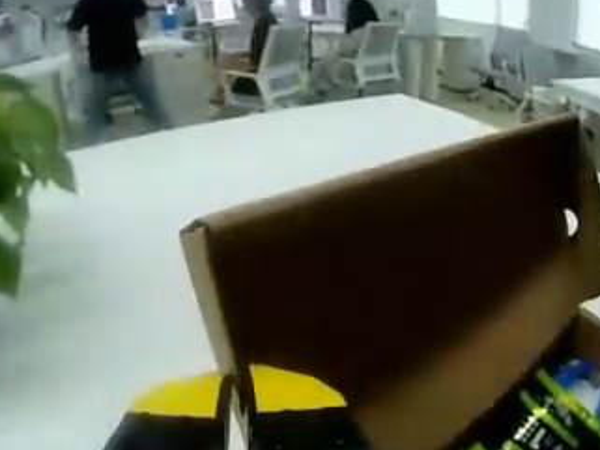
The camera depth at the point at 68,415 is 10.8 in.
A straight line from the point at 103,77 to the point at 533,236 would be 105.9 in long.
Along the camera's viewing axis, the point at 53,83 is 90.5 in out.
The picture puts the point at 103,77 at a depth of 89.6 in.
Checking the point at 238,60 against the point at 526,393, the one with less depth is the point at 526,393.
